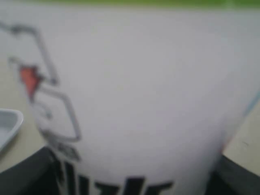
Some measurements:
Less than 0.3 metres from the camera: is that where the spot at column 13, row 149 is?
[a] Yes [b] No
a
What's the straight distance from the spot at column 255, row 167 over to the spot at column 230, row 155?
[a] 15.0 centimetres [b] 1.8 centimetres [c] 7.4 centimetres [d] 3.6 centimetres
b
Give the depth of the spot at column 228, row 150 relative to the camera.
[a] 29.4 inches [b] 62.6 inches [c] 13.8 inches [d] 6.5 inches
d
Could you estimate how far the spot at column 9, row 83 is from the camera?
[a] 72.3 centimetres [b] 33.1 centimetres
b
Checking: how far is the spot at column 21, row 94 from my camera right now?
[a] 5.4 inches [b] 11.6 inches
b
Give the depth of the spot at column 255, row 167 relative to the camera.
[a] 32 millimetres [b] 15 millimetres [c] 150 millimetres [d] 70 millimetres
c
